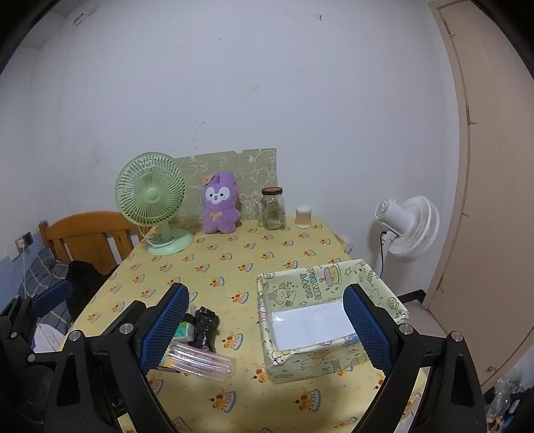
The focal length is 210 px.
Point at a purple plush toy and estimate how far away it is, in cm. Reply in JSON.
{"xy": [219, 194], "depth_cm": 71.0}
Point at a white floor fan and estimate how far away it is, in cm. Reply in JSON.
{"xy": [410, 224], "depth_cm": 66.9}
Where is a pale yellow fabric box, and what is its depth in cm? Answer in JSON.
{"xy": [301, 287], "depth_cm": 34.8}
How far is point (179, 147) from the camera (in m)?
0.706
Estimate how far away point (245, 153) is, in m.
0.738
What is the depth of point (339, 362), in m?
0.230
